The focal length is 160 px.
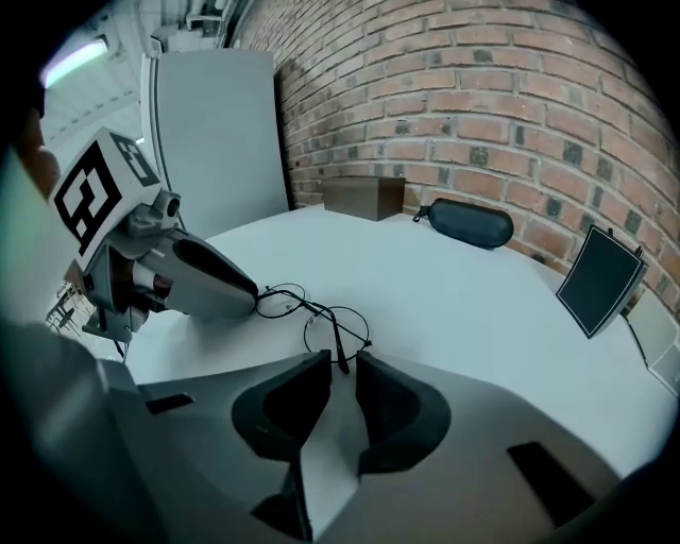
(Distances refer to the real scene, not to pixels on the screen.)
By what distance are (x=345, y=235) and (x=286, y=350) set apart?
236 mm

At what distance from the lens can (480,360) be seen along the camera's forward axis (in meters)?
0.099

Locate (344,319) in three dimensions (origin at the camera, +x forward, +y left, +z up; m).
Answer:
(0.150, -0.001, -0.045)

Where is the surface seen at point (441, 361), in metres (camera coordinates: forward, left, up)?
(0.106, -0.078, -0.071)

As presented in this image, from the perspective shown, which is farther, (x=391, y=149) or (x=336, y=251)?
(x=391, y=149)

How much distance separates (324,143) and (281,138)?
380 millimetres

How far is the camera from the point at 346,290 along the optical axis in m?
0.182

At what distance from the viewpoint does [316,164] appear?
584 mm

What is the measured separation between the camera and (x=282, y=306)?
0.553ft

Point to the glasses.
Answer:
[319,320]

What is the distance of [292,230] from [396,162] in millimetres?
326

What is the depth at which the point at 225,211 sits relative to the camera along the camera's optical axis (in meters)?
0.560

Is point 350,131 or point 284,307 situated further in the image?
point 350,131

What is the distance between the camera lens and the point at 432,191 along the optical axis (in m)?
0.340

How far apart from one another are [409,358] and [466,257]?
0.675ft

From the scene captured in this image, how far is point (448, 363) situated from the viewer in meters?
0.104

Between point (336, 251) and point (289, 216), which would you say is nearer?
point (336, 251)

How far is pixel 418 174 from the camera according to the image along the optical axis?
34.5 centimetres
